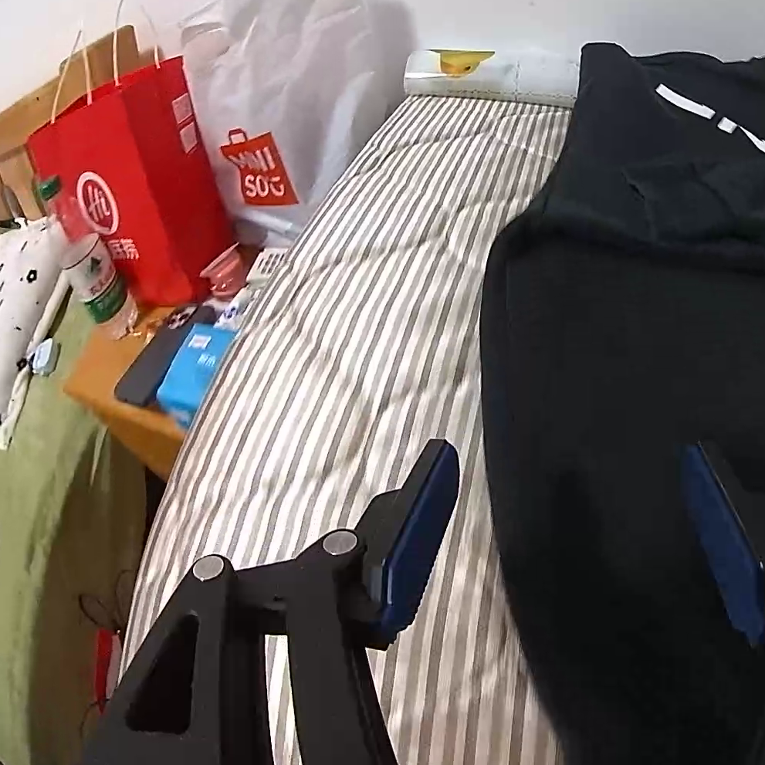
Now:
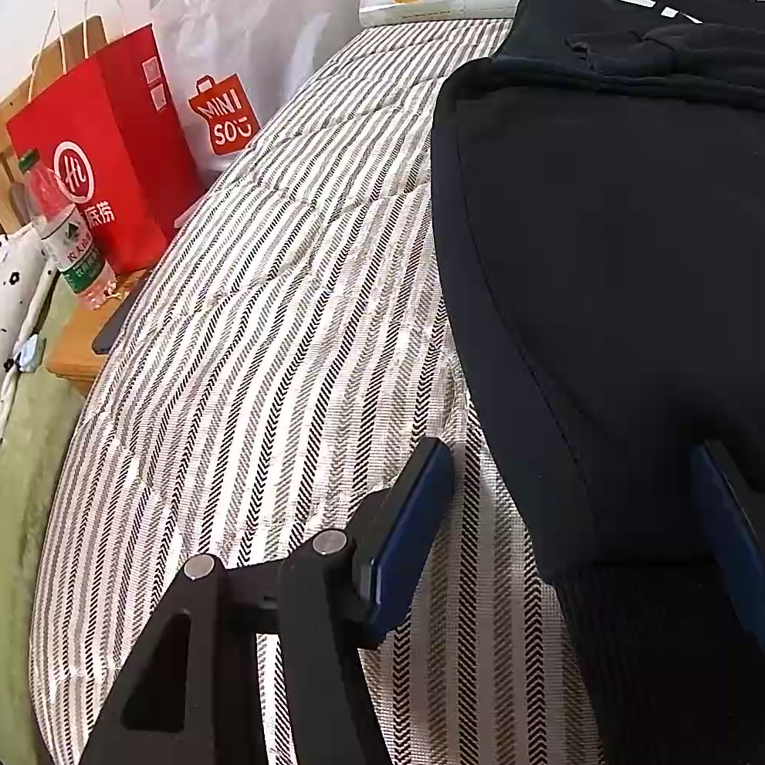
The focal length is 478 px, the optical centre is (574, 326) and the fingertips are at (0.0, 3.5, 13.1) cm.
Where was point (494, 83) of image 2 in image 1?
[546, 234]
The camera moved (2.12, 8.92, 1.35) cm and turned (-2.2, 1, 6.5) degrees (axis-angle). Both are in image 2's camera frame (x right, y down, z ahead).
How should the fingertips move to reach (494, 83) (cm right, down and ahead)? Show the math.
Match in image 1: (546, 234)
Lens distortion: too large to triangulate
Depth ≈ 25.8 cm
Right of the camera ≈ -4.8 cm
Down from the camera ≈ -14.6 cm
From the fingertips = (right, down, depth) - fingertips = (-4.8, -14.6, 25.8) - (0.0, 3.5, 13.1) = (-4.8, -18.1, 12.7) cm
Between the fingers? no
